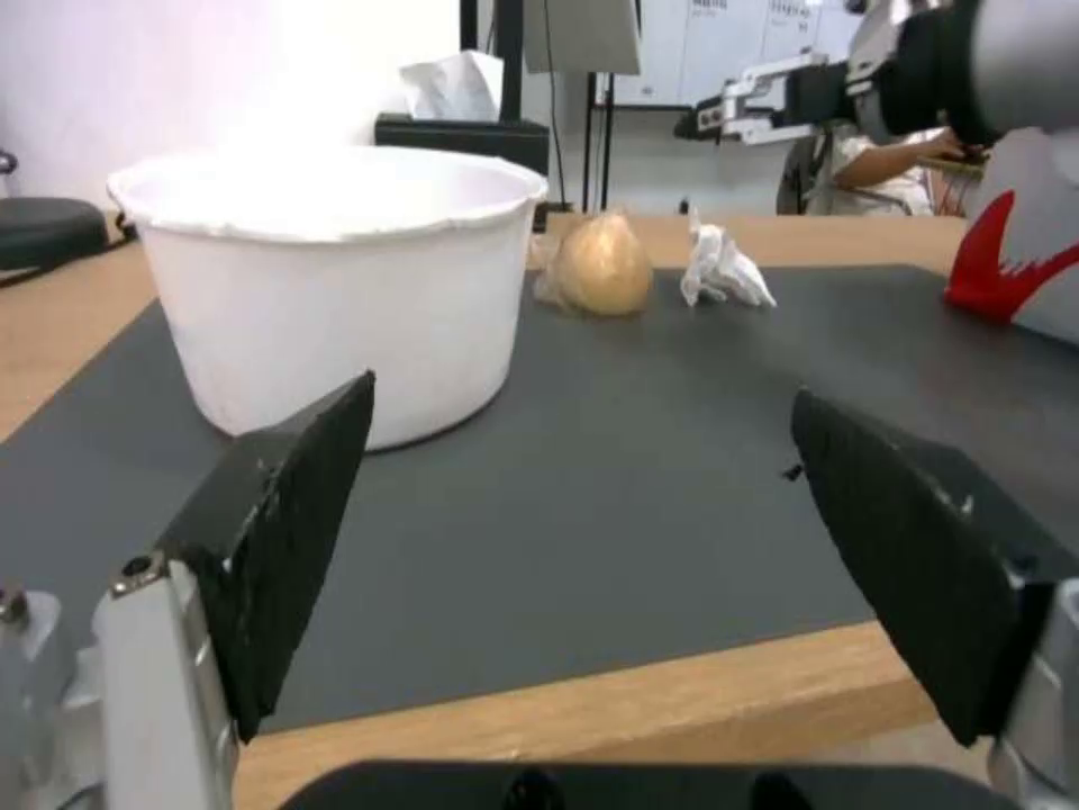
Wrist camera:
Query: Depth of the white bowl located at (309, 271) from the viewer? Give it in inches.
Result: 9.3 in
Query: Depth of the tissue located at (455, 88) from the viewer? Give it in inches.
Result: 25.5 in
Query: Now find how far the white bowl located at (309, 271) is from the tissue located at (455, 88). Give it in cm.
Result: 47.6 cm
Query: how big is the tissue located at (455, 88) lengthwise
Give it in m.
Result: 0.119 m
